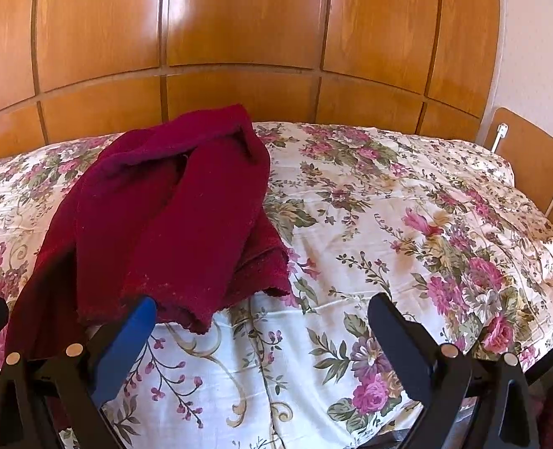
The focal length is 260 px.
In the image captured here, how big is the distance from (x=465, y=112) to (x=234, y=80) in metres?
0.86

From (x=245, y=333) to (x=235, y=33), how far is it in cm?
62.2

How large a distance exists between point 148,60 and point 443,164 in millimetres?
789

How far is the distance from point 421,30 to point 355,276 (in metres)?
0.79

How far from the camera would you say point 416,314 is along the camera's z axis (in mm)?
207

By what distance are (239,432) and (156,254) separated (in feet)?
0.44

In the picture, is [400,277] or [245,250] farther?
[400,277]

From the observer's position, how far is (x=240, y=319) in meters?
0.20

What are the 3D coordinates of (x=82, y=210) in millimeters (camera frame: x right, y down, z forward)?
(-180, -13, 190)

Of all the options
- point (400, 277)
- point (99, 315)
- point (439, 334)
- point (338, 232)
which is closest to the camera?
point (99, 315)

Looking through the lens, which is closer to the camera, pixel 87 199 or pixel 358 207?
pixel 87 199

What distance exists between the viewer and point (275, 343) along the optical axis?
18.0 centimetres

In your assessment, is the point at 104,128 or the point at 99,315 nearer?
the point at 99,315

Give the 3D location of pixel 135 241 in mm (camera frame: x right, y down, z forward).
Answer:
(-117, 15, 192)

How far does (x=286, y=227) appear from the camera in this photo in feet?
0.95

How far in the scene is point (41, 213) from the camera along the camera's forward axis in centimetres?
26.5

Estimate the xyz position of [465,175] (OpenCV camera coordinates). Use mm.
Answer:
(511, -130, 547)

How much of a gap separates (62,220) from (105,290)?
115 millimetres

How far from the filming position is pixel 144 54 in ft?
1.52

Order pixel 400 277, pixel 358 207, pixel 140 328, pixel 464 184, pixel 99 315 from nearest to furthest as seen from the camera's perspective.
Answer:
pixel 140 328 < pixel 99 315 < pixel 400 277 < pixel 358 207 < pixel 464 184

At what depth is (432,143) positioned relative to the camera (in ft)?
2.19

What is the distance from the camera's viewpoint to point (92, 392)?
0.157ft

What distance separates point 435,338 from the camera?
0.19 metres
